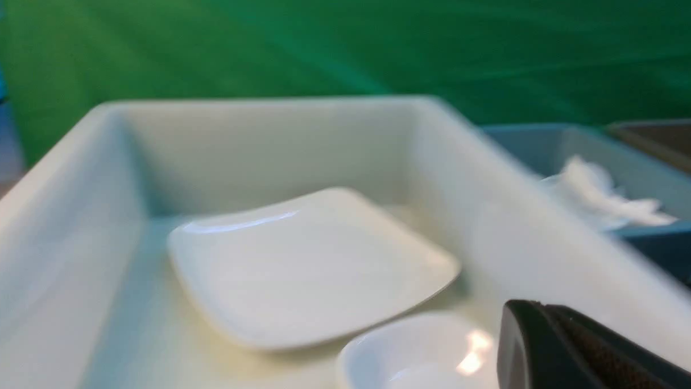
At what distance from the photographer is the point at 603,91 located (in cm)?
73.2

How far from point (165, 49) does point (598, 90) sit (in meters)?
0.583

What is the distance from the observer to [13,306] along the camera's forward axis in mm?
328

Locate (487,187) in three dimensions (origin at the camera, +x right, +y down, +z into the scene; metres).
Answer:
(0.123, -0.006, 0.445)

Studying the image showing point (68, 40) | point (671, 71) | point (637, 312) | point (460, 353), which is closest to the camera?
point (637, 312)

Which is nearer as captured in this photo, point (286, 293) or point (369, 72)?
point (286, 293)

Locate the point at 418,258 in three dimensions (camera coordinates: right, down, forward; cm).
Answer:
(7.5, 6.6, 52.6)

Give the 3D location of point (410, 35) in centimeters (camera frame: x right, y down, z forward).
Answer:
(8.1, -19.8, 64.4)

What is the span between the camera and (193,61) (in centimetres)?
61.7

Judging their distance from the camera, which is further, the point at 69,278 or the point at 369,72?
the point at 369,72

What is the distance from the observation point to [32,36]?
578 mm

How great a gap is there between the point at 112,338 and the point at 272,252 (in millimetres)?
171

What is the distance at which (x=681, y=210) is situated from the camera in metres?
0.549

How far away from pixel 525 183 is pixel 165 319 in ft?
1.047

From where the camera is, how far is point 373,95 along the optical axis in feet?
2.205

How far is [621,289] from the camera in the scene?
28.1 cm

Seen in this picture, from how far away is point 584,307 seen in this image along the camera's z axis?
314 millimetres

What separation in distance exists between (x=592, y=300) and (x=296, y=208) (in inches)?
15.15

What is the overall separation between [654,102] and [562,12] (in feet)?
0.710

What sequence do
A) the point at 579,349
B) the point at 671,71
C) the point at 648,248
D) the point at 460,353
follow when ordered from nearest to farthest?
the point at 579,349 < the point at 460,353 < the point at 648,248 < the point at 671,71

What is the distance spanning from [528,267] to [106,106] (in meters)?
0.455

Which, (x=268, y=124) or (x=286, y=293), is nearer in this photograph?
(x=286, y=293)

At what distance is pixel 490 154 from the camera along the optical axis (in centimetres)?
44.4
